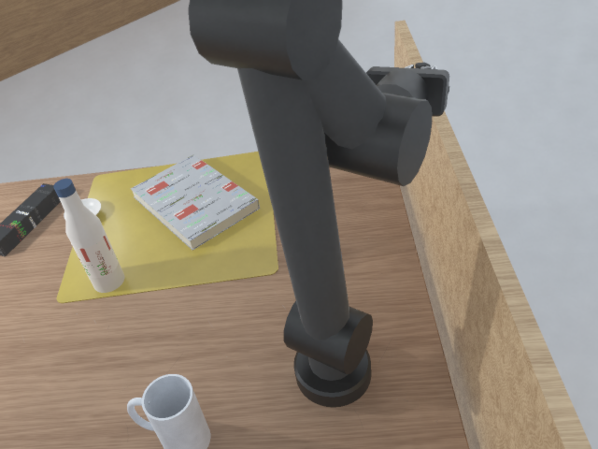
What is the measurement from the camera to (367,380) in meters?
0.805

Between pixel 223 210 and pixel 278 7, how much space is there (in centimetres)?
74.7

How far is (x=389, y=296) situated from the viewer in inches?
37.31

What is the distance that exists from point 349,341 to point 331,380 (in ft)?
0.346

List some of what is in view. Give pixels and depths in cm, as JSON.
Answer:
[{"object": "box", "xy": [21, 221], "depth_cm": 115.1}, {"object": "book", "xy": [194, 200], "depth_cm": 115.6}, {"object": "mug", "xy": [167, 404], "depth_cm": 77.1}, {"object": "bottle", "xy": [89, 239], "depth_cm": 93.4}]

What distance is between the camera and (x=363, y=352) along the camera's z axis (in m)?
0.781

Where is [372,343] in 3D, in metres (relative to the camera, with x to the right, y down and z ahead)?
(0.114, 0.185, 0.879)

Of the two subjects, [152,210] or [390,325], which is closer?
[390,325]

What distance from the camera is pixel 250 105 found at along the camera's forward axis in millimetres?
488

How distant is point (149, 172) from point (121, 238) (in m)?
0.224

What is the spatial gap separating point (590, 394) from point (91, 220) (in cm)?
148.4

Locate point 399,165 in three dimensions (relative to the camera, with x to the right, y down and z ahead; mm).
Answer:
(94, -56, 533)

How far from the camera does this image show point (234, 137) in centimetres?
291.5

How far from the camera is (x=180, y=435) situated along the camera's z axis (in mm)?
717

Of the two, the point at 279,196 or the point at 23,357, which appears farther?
the point at 23,357

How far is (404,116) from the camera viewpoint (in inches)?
20.59

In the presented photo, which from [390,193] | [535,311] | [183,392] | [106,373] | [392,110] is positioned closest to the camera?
[392,110]

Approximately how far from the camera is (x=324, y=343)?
0.731 metres
